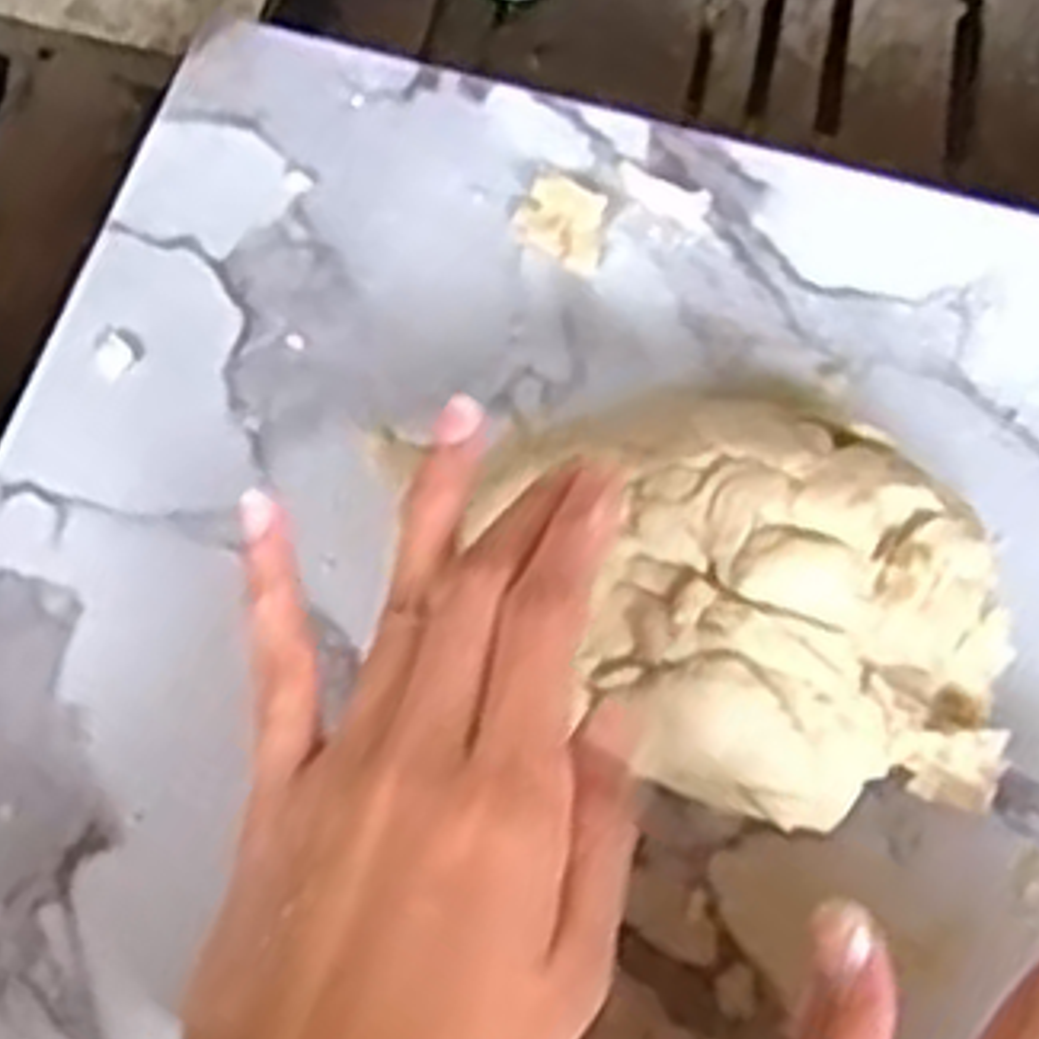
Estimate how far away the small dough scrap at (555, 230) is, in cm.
53.3
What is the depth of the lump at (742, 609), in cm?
44.1
